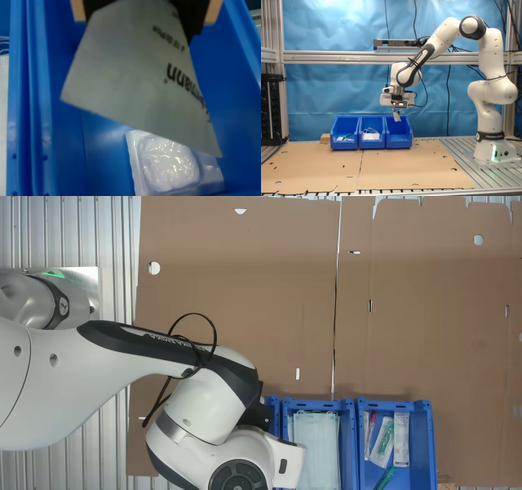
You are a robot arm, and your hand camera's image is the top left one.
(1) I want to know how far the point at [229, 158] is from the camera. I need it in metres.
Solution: 0.226 metres
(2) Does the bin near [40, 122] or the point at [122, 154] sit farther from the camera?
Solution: the point at [122, 154]
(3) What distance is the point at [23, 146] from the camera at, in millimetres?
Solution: 143 millimetres
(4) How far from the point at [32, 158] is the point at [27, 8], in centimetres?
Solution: 10.6 centimetres
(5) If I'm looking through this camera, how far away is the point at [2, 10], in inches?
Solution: 10.0 inches
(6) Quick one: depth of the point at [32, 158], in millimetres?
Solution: 141 millimetres
